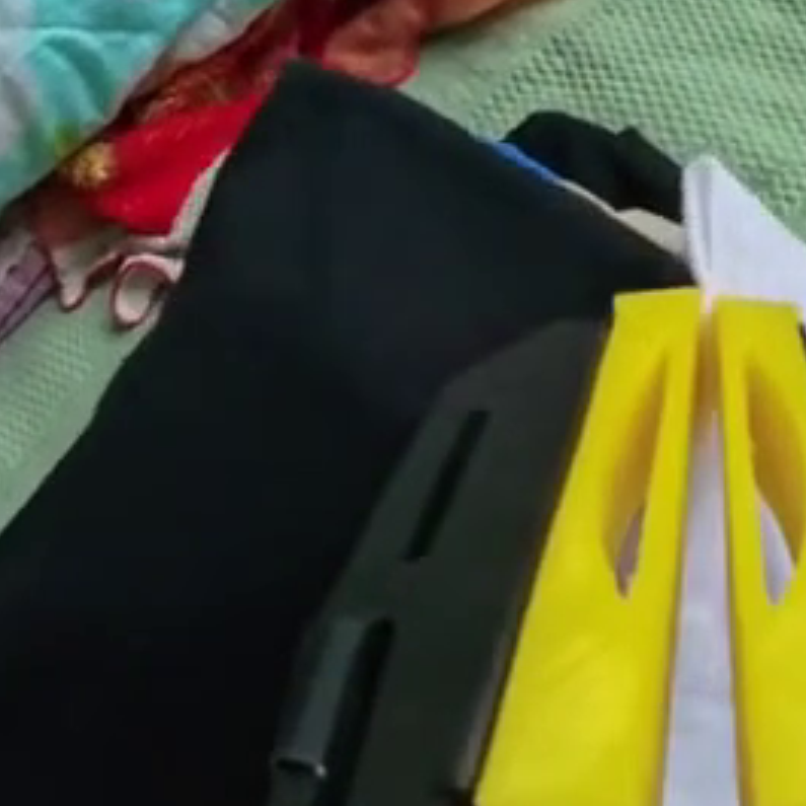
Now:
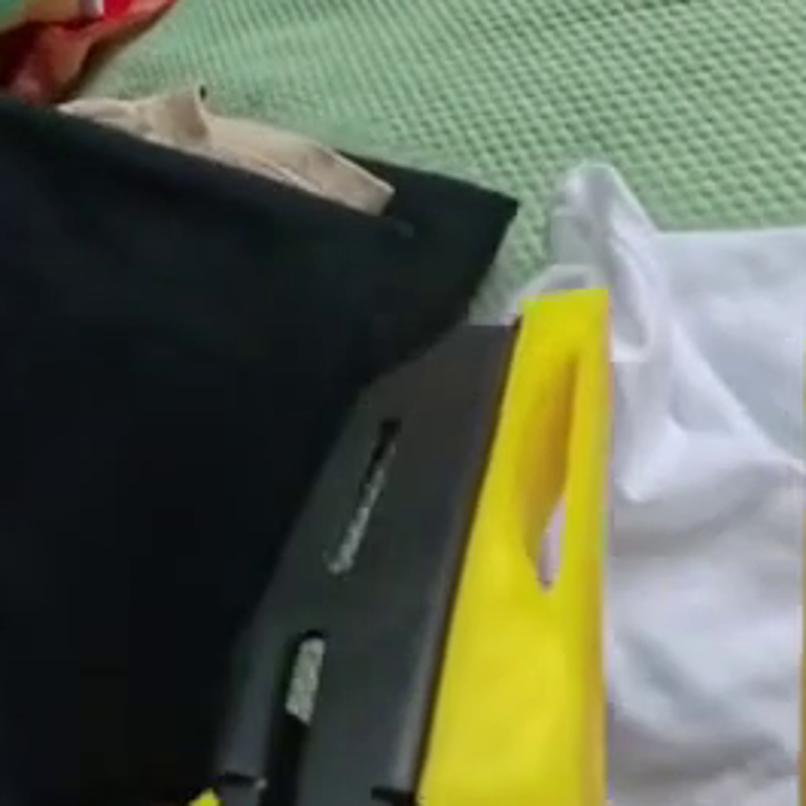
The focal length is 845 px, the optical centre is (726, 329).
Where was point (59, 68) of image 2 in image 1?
[448, 4]
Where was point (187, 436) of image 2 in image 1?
out of view
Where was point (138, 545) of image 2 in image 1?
out of view
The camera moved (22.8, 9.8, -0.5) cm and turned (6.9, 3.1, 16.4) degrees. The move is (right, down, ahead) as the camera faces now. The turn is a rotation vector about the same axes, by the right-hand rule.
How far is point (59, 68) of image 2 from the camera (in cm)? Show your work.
Same point in image 1: (448, 4)
Lens distortion: too large to triangulate
Depth by eye ~ 44.5 cm
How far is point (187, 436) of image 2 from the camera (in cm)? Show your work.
Same point in image 1: out of view, so can't triangulate
Depth by eye ~ 20.8 cm
